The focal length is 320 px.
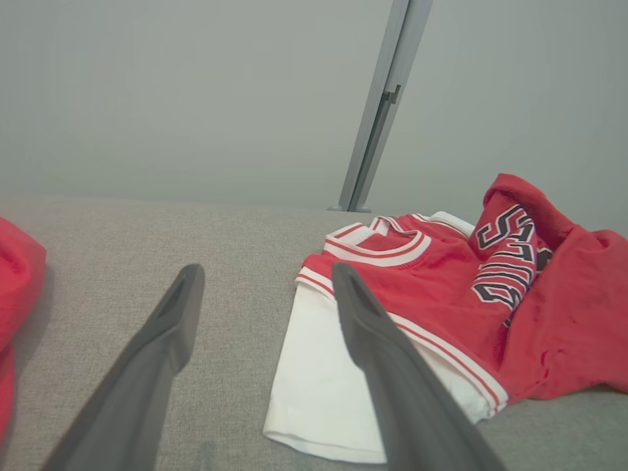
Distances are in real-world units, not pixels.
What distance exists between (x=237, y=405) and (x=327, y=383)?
5.4 cm

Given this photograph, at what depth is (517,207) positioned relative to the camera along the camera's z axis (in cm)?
34.2

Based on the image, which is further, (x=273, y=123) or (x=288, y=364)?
(x=273, y=123)

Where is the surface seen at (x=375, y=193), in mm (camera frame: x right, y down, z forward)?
(138, -95, 771)

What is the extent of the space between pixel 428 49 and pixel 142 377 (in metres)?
0.717

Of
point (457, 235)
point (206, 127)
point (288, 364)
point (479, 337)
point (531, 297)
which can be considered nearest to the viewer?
point (288, 364)

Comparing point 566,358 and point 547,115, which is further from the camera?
point 547,115

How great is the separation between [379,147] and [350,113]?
0.104 metres

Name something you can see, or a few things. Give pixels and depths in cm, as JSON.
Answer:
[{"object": "sleeve", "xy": [313, 385], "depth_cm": 18.6}]

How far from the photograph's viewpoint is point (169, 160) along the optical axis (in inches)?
23.44

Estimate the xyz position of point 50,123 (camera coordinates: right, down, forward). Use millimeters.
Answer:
(-453, -195, 503)

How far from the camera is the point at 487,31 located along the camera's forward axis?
2.068 ft

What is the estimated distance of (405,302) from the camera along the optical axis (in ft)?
0.833

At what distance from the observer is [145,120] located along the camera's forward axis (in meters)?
0.548

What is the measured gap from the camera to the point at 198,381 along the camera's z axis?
0.575 feet

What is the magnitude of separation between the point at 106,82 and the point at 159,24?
12.7cm

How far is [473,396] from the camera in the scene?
0.192m

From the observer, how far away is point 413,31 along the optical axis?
603 mm
